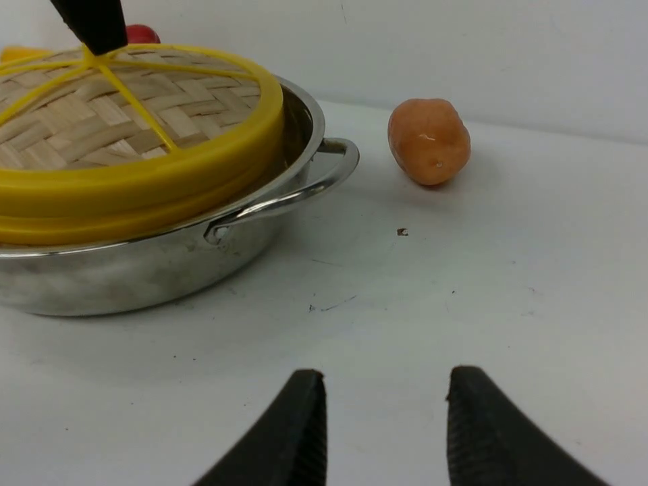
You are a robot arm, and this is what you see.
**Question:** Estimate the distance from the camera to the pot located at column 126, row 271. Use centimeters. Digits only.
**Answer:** 30.7

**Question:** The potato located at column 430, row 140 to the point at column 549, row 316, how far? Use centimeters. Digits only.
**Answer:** 14.3

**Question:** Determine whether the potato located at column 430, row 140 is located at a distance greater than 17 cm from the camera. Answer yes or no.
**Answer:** yes

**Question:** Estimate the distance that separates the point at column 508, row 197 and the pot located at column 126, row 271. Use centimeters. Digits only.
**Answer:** 26.4

